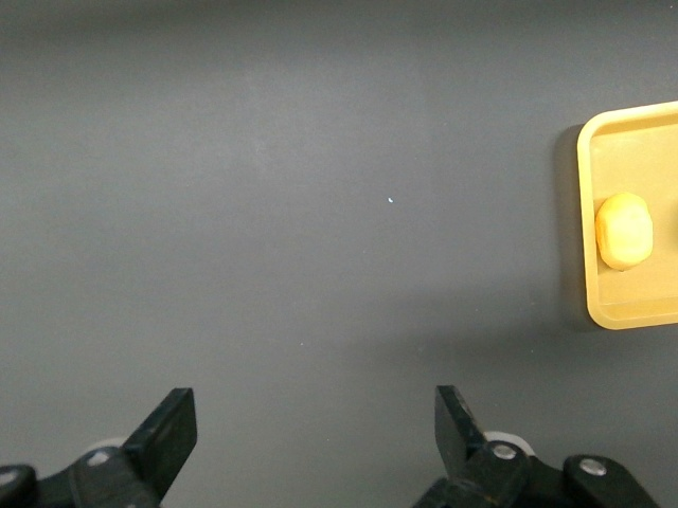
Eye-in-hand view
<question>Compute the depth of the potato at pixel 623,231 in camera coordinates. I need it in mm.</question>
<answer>approximately 461 millimetres</answer>
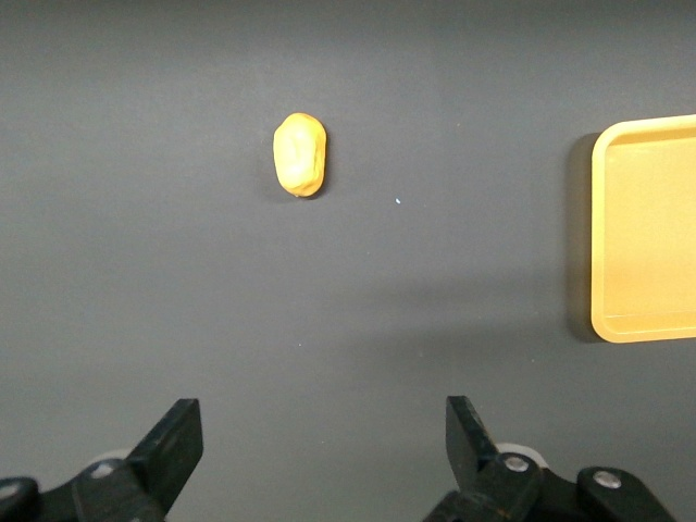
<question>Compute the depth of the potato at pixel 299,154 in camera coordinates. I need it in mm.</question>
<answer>approximately 466 millimetres</answer>
